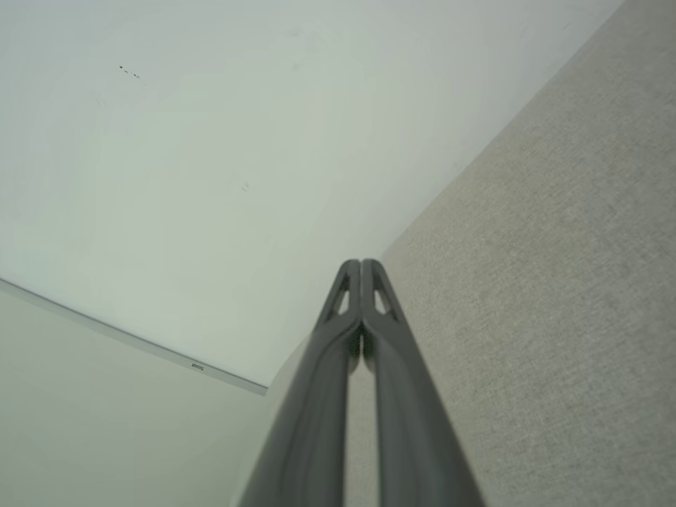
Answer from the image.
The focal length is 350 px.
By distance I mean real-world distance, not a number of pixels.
The spot at (144, 310) and the spot at (580, 440) sit about 42.6 inches from each other.
The spot at (334, 234) and the spot at (193, 191) are 12.0 inches apart.
Measured from the camera, the spot at (144, 310) is 39.6 inches away.
The distance from the camera to the spot at (193, 191) comes out to 28.7 inches.
